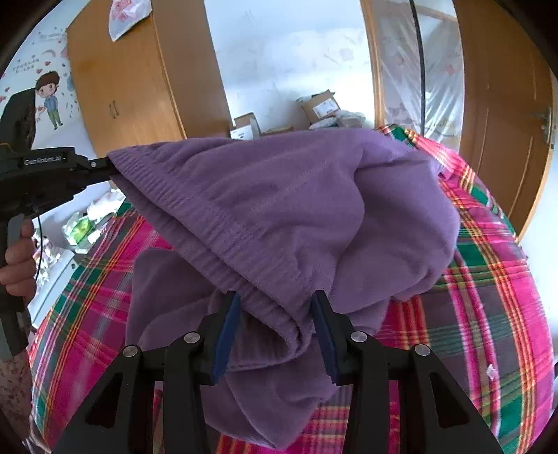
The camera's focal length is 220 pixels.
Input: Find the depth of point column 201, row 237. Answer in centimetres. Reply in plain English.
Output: The camera is separated from point column 201, row 237 by 12.2 cm.
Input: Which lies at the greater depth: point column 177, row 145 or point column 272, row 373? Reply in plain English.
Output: Depth comparison of point column 177, row 145 and point column 272, row 373: the farther is point column 177, row 145.
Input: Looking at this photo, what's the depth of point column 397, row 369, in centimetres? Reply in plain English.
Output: Measured from the camera, point column 397, row 369 is 6.2 cm away.
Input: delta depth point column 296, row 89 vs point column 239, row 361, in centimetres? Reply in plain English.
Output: How much farther point column 296, row 89 is than point column 239, row 361 from the camera: 98.8 cm.
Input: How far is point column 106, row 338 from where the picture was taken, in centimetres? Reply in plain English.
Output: The distance between the camera and point column 106, row 338 comes out to 18.1 cm.
